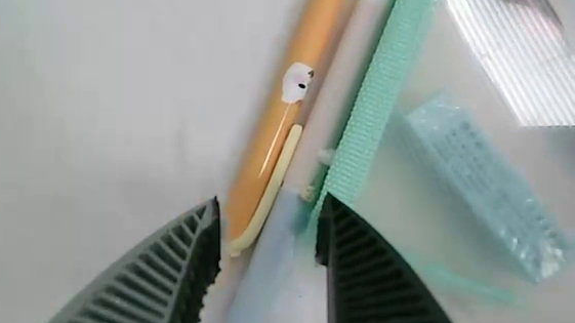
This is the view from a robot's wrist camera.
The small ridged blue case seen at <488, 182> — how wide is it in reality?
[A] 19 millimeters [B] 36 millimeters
[A] 19 millimeters
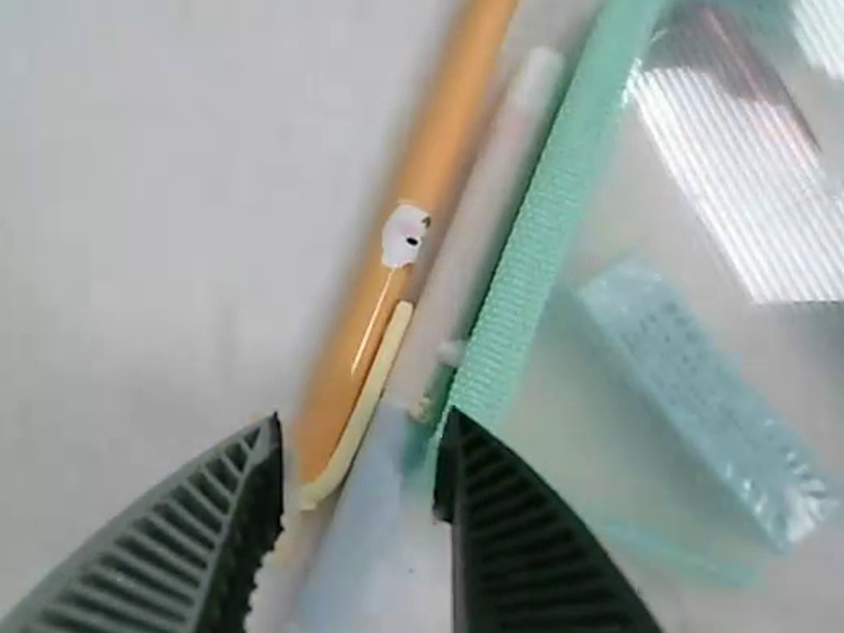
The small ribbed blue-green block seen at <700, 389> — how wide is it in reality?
18 millimeters
